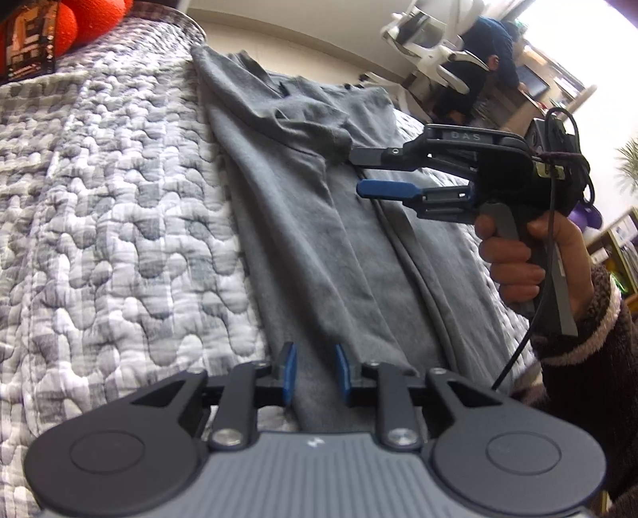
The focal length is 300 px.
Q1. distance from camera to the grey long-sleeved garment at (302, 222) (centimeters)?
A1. 21.4 centimeters, roughly.

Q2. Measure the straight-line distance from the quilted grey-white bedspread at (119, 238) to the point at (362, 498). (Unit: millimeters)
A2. Roughly 177 millimeters in a straight line.

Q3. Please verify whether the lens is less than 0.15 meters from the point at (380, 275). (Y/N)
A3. N

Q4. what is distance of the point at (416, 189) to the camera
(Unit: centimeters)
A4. 25.0 centimeters, roughly.

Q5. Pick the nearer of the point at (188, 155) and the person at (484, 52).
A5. The point at (188, 155) is the nearer one.

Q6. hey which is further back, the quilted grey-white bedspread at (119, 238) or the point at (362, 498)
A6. Looks like the quilted grey-white bedspread at (119, 238).

